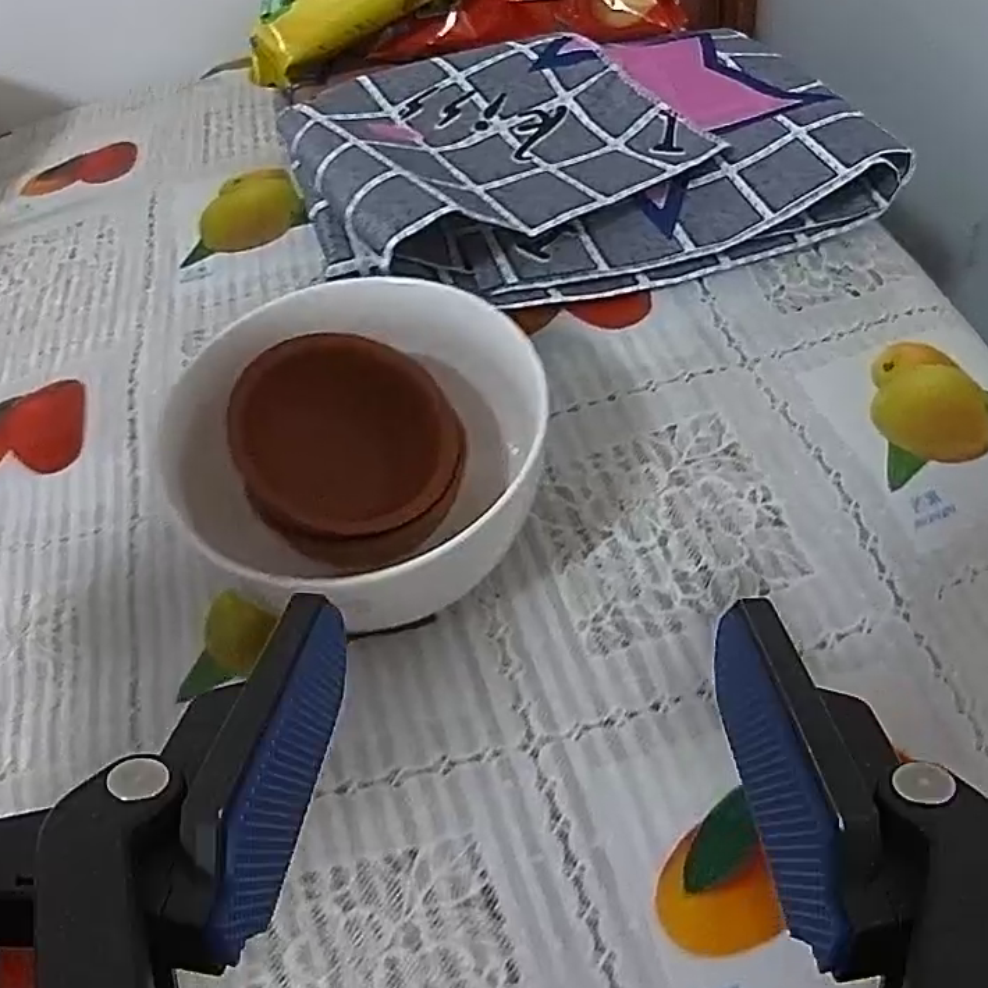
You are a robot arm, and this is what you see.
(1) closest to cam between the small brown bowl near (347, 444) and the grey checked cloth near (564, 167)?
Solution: The small brown bowl.
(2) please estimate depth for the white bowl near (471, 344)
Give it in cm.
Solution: 27.9 cm.
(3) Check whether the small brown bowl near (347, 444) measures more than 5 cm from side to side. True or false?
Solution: True.
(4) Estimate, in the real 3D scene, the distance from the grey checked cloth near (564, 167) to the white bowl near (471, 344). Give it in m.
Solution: 0.137 m.
